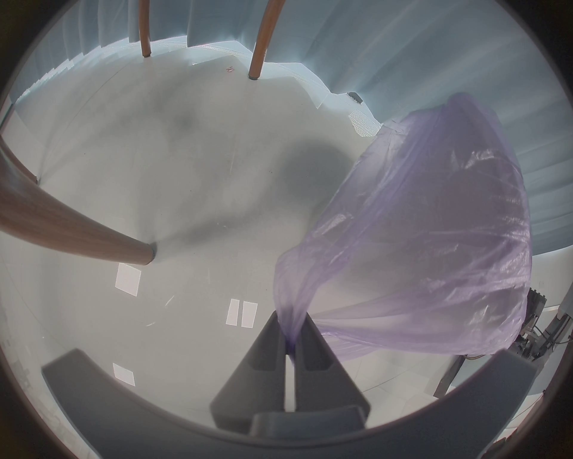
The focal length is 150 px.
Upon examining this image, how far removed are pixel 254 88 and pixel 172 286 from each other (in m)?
0.404

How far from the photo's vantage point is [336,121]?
33.3cm

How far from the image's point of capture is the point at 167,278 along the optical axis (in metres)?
0.169

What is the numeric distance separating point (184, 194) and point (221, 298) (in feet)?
0.503

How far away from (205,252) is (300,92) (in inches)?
16.35

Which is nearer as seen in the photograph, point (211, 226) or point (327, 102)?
point (211, 226)

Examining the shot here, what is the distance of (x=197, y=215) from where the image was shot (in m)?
0.197

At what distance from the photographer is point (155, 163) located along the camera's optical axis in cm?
18.1

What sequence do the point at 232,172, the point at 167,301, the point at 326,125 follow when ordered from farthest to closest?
the point at 326,125 → the point at 232,172 → the point at 167,301

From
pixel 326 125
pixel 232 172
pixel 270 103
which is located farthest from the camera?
pixel 326 125

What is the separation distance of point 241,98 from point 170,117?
0.141m

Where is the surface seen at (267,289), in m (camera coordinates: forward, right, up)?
(0.214, -0.026, -0.086)

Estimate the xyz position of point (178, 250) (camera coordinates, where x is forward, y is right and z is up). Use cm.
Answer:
(18.1, -14.4, -2.7)

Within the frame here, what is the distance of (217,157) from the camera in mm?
217

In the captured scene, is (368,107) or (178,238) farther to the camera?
(368,107)

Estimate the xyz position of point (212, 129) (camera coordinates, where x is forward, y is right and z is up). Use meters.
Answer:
(0.219, -0.125, 0.169)

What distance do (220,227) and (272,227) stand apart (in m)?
0.076

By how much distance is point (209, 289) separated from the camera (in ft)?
0.613

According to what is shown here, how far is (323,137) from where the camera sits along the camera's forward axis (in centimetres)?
30.3

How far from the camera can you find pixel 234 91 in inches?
9.61

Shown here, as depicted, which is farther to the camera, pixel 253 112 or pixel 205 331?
pixel 253 112

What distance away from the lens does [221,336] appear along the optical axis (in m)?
0.179

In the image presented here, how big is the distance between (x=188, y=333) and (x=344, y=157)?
42.8 centimetres
